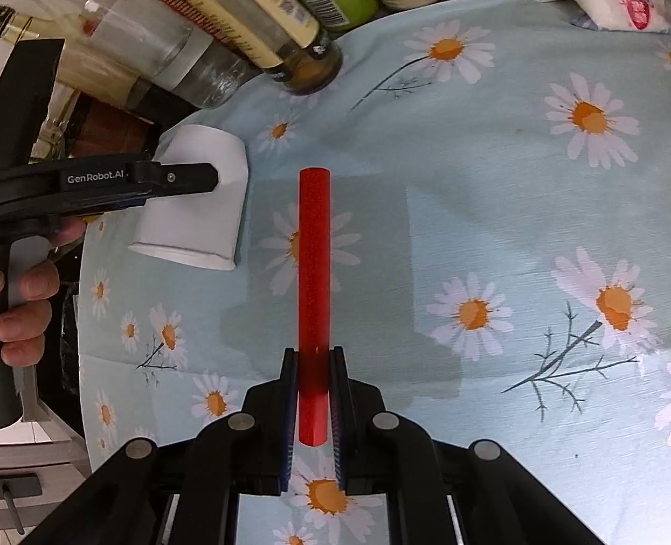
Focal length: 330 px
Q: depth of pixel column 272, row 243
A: around 0.208 m
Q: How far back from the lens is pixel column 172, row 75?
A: around 0.216 m
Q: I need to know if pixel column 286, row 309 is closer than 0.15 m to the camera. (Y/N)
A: N
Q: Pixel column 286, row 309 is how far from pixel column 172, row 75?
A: around 0.216 m
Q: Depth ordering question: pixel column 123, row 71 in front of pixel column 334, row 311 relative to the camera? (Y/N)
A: N
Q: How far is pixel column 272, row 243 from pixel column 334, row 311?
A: around 0.062 m
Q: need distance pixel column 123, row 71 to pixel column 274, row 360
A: around 0.278 m
